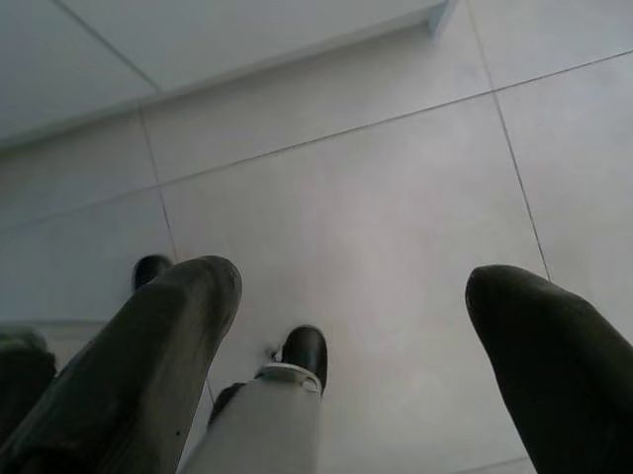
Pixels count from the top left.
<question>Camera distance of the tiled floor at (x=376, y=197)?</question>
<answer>around 63.0cm</answer>
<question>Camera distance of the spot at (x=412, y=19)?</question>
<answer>around 62.2cm</answer>
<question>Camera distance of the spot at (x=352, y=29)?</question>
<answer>around 59.8cm</answer>
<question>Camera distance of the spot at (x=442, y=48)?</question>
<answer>around 62.5cm</answer>
